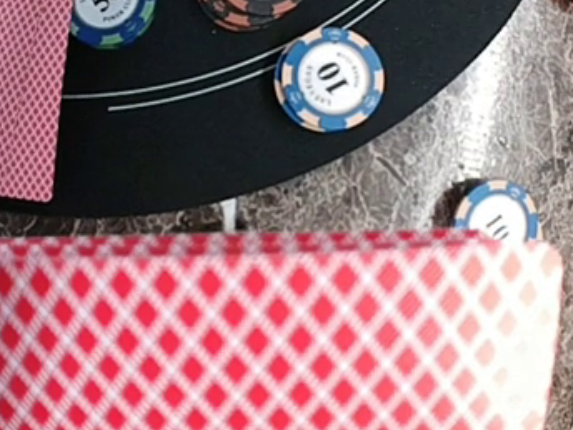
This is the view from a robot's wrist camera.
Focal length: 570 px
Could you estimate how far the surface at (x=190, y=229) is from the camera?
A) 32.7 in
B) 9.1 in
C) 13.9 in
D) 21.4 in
B
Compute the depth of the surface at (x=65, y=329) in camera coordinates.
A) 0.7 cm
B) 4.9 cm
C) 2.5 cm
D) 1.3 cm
B
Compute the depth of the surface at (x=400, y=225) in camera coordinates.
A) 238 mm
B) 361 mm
A
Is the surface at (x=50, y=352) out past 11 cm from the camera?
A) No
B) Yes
A
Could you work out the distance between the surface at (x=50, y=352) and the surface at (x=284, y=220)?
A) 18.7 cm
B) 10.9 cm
A
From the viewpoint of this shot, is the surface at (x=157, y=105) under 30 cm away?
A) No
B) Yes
B
